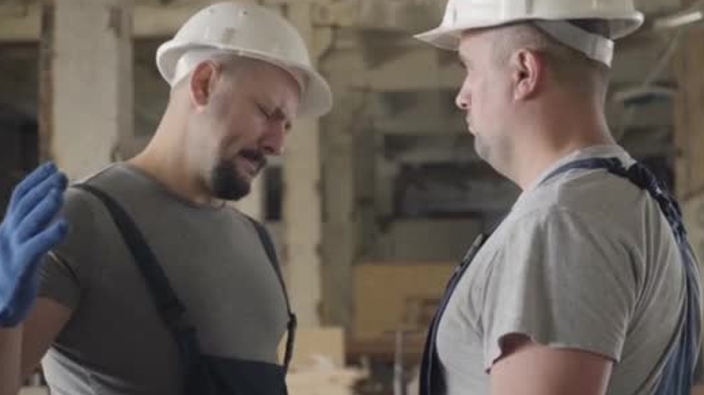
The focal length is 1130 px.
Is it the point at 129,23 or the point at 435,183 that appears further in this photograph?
the point at 435,183

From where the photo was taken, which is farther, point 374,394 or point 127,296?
point 374,394

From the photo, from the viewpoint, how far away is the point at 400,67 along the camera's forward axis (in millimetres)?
12892

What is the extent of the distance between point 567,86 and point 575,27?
11cm

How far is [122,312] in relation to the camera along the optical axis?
2.60m

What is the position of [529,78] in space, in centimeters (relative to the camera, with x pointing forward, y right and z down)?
(195, 30, -21)

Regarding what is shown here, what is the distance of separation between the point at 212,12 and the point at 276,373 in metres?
1.01

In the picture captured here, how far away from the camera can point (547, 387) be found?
1705 mm

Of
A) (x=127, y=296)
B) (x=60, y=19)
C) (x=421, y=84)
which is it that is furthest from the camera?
(x=421, y=84)

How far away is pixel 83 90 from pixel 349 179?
9.17 m

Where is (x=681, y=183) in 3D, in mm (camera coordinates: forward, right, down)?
(12441, 3606, -149)

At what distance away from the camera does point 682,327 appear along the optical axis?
1.93m

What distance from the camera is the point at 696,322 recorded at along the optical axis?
2007 millimetres

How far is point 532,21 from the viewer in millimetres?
1993

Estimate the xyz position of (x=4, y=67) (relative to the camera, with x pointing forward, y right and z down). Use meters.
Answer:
(13.86, -4.26, -1.60)

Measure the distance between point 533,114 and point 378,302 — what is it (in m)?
10.3

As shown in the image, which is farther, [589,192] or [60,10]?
[60,10]

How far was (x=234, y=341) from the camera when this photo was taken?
2.83 m

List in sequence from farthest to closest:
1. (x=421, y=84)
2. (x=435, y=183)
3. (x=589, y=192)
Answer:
(x=435, y=183) → (x=421, y=84) → (x=589, y=192)

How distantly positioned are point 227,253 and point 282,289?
27 cm

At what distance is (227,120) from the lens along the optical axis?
3.01m

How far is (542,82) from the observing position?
1.95m

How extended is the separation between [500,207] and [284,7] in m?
12.9
